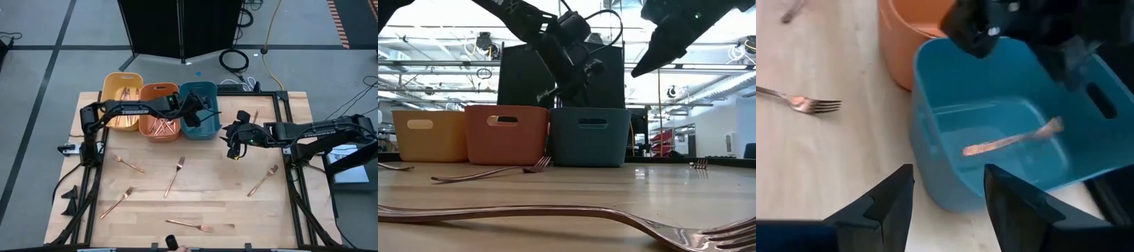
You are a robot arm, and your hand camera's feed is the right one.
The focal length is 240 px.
Operator: Is the utensil located at (x=1012, y=139) positioned to the left or right of the gripper in this frame?
Robot: Right, judging by the image.
Operator: By how much should the gripper move forward to bring its tips level with the teal bin located at (x=1128, y=156)? Roughly is fine.
Robot: Roughly 16 centimeters ahead of the tips.
Operator: Which way is the teal bin located at (x=1128, y=156), left or right of the gripper jaws?
Robot: Right for the teal bin located at (x=1128, y=156).
